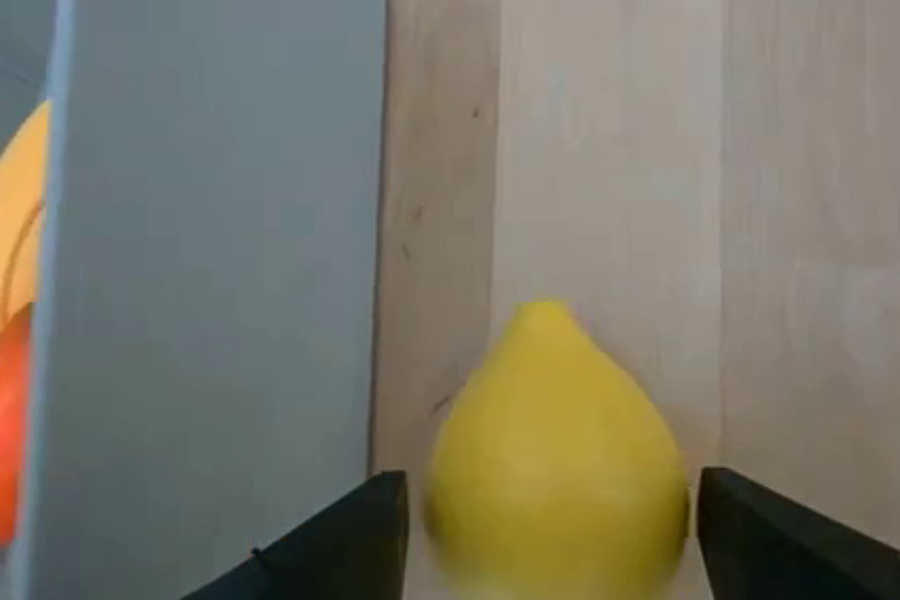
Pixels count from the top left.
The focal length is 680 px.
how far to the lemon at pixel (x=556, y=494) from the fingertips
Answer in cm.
roughly 1.3 centimetres

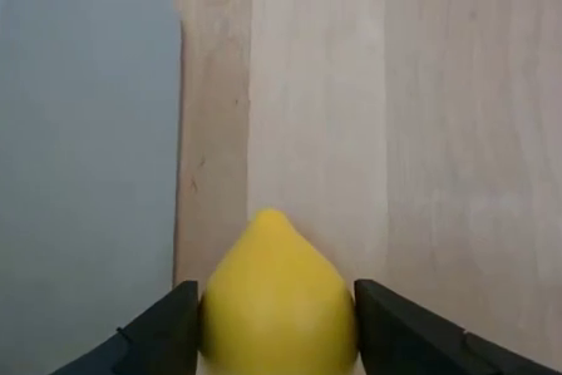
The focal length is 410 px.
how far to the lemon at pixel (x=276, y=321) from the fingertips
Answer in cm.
roughly 2.2 centimetres

